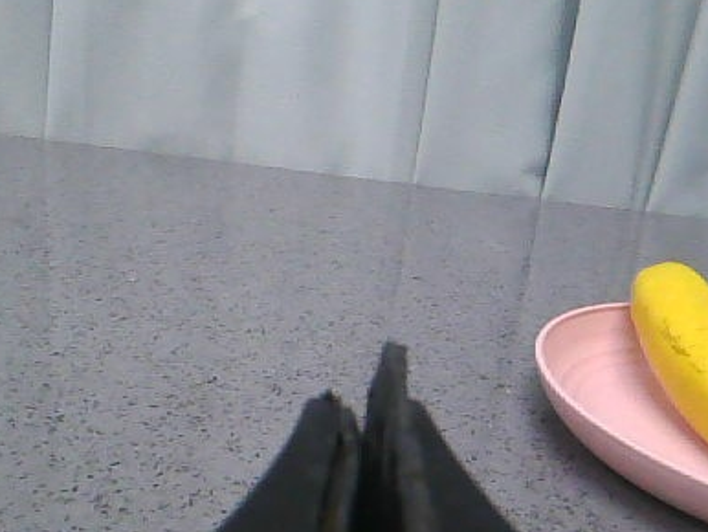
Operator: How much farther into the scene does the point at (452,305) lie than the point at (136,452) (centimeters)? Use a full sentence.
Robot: The offset in depth of the point at (452,305) relative to the point at (136,452) is 18.0 cm.
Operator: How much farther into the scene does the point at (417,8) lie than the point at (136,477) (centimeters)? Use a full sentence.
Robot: Subtracting the depth of the point at (136,477) from that of the point at (417,8) gives 43.1 cm.
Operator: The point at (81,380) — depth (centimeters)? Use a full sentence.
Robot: The camera is separated from the point at (81,380) by 36.7 cm.
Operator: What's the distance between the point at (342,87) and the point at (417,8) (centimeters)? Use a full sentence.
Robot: The estimated distance from the point at (417,8) to the point at (342,87) is 9.0 cm.
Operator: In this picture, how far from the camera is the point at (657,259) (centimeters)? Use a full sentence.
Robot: The point at (657,259) lies at roughly 64.5 cm from the camera.
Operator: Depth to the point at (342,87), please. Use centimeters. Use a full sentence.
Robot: The camera depth at the point at (342,87) is 76.2 cm.
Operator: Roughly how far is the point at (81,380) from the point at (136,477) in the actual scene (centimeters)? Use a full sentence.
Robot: The segment joining the point at (81,380) and the point at (136,477) has a length of 7.7 cm.
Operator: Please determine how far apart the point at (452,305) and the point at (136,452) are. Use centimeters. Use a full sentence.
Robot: Between the point at (452,305) and the point at (136,452), the distance is 22.7 cm.
